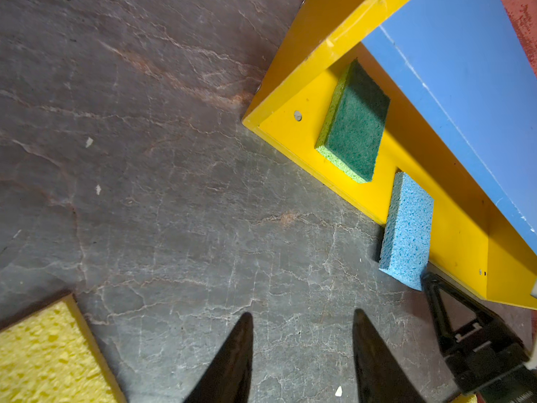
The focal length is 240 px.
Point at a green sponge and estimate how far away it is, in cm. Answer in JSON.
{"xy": [347, 144], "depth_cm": 25.2}
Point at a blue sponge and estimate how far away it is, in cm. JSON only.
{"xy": [410, 217], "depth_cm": 30.8}
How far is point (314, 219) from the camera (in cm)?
25.3
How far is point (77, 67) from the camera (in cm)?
15.9
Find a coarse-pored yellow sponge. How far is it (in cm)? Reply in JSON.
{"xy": [42, 361], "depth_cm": 12.3}
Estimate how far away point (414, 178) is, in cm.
34.8
